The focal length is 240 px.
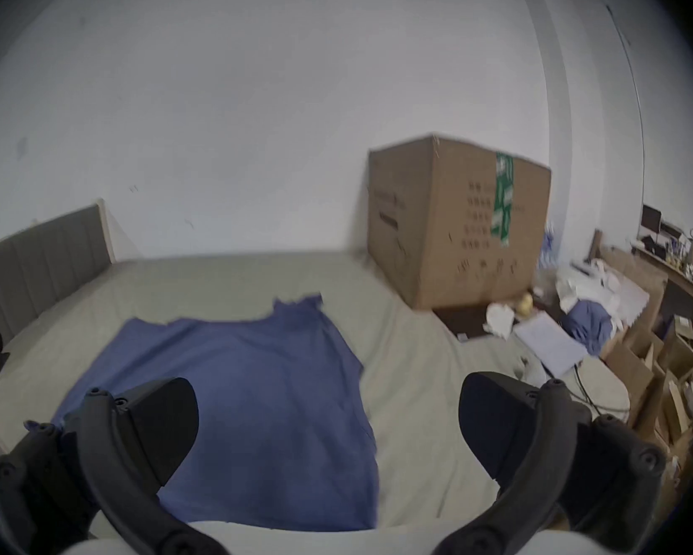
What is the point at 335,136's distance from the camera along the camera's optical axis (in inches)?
39.14

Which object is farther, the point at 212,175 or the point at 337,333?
the point at 212,175

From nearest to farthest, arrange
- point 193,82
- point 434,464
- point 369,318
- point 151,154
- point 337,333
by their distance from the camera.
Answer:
point 434,464, point 337,333, point 369,318, point 193,82, point 151,154

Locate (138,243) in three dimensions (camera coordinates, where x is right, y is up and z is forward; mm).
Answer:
(-1154, 179, 977)

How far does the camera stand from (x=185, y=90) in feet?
2.378

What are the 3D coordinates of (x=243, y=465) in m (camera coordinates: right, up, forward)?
(-0.143, -0.282, 0.261)

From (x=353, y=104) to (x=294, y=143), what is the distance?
1.128ft

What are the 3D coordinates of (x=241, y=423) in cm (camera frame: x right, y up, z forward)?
(-17.1, -25.1, 33.0)

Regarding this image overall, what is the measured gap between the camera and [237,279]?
2.758 feet

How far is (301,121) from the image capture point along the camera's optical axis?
3.062ft

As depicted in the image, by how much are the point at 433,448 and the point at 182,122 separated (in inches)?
57.30

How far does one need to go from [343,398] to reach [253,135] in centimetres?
109.7

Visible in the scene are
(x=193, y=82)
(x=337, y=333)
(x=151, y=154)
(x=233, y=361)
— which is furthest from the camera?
(x=151, y=154)

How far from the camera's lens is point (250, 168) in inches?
38.59

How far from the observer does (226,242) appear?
1098mm

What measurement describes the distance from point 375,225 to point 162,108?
123.5cm

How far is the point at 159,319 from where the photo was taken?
548mm

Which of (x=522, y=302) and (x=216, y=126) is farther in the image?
(x=216, y=126)

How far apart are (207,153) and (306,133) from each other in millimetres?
488

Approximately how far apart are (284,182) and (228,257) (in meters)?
0.451

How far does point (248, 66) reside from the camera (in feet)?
2.467

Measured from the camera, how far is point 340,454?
0.976 ft
